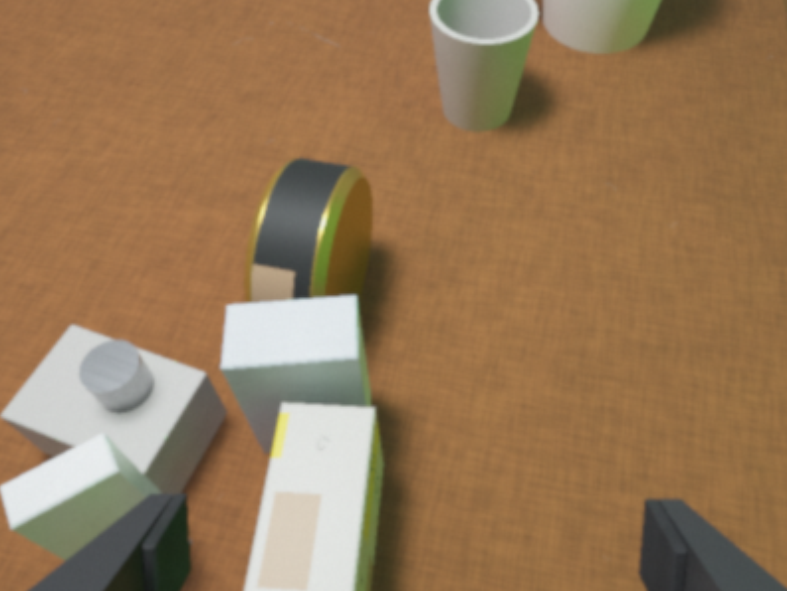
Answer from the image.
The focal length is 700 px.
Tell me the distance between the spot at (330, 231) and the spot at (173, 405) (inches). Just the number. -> 3.7
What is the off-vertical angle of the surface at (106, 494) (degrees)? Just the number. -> 0
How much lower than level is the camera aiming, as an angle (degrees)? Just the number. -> 57
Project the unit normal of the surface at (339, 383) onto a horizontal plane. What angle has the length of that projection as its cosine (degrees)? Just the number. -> 0
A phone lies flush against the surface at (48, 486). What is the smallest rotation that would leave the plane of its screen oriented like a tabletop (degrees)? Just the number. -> 0
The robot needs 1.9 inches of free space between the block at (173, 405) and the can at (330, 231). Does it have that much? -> No.
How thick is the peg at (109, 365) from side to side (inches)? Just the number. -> 0.9
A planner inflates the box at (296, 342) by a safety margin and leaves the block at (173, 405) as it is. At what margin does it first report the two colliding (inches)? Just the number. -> 0.7
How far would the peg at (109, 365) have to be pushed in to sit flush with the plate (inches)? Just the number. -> 0.8
